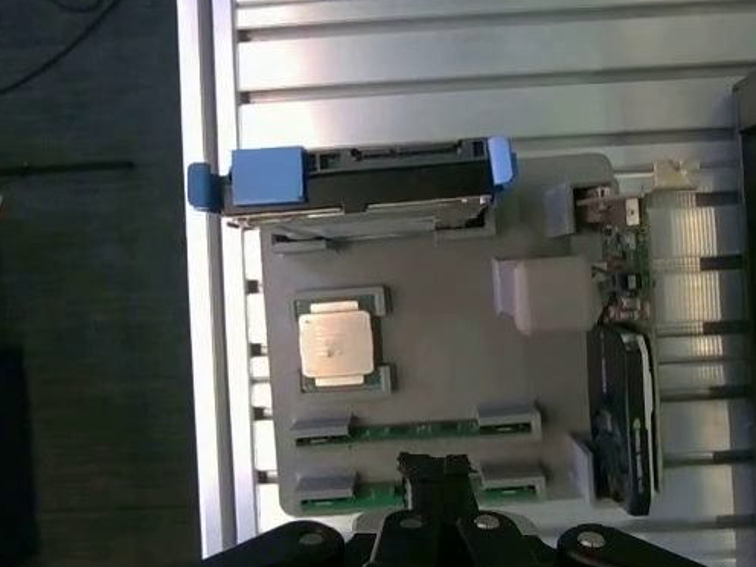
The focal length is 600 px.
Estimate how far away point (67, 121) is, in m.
1.28
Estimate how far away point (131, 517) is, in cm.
123.2
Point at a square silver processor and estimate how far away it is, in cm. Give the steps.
Position in the image: (337, 329)
Edges: (333, 303), (340, 385)
Apparent size = sqrt((340 - 333)^2 + (385 - 303)^2) = 82 px
Physical size ≈ 4.9 cm
Depth = focal length * physical size / apparent size = 600 * 4.9 / 82 = 35.9 cm
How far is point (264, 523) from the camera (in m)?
0.38
